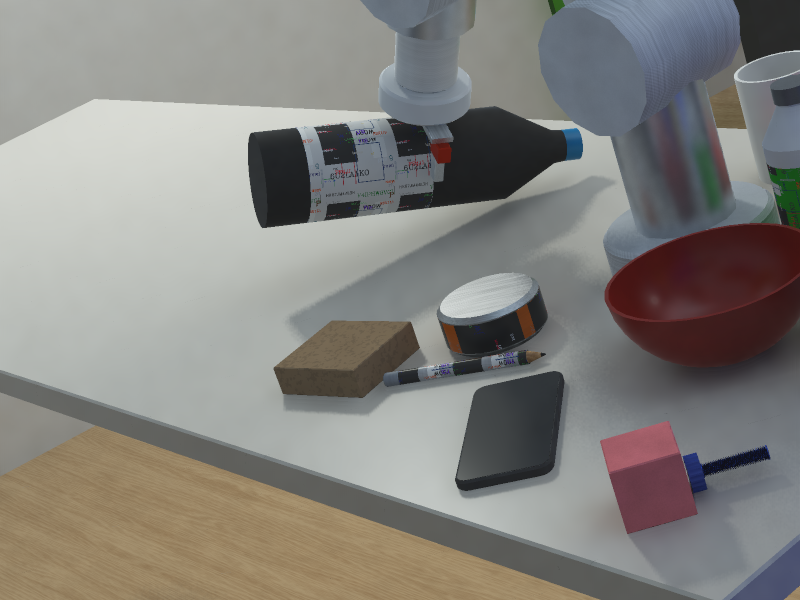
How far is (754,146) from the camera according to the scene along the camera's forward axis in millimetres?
1534

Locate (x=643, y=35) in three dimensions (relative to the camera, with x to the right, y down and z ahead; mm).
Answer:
(180, -196, 1314)

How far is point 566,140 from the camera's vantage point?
5.507ft

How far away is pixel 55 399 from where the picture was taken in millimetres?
1638

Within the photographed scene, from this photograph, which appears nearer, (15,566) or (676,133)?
(676,133)

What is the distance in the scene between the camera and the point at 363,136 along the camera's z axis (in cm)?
161.2

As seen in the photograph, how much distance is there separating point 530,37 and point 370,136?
268.3cm

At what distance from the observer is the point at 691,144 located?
4.510ft

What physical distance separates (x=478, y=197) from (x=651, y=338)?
45.5 centimetres

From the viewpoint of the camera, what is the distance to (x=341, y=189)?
1.601m

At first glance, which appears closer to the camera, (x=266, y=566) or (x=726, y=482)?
(x=726, y=482)

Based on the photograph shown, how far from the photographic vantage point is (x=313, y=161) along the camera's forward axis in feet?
5.224

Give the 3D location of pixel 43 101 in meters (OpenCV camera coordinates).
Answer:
(-0.732, -0.408, 3.649)

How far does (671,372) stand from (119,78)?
2.624 m

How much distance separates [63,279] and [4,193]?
0.462m

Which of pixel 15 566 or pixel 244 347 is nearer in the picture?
pixel 244 347

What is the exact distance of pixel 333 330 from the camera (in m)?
1.475

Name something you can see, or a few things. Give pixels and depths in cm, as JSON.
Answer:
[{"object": "bolt", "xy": [721, 465], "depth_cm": 110.5}, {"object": "marker", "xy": [461, 367], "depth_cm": 137.2}]
